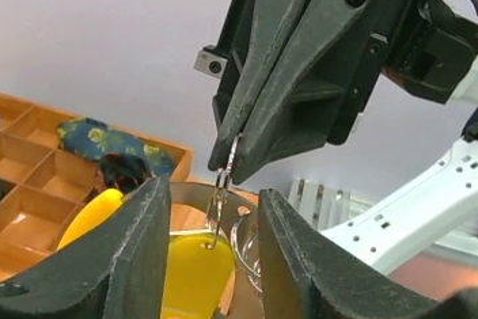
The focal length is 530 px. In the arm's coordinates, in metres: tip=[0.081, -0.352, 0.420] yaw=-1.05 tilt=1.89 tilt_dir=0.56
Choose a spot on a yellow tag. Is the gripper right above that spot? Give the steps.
Yellow tag: pixel (200, 262)
Where the gripper would land: (202, 246)
Error right in the image ≈ 0.000 m
Error up in the image ≈ -0.001 m
Image right, in the arm's axes = (cos(yaw), sin(yaw)) = (cos(-1.05), sin(-1.05)) = (0.498, -0.867)
Image up, in the arm's axes = (-sin(yaw), cos(yaw)) = (0.867, 0.498)
Move = error right · image right + error up · image up = 0.000 · (0.498, -0.867) + (-0.001) · (0.867, 0.498) = (-0.001, 0.000) m
Goal = tip + move = (0.081, -0.352) + (-0.001, 0.000) = (0.080, -0.352) m
Length of the move = √((-0.001)² + 0.000²) = 0.001 m
Lined up (within 0.02 m)? 0.001 < 0.02, so yes
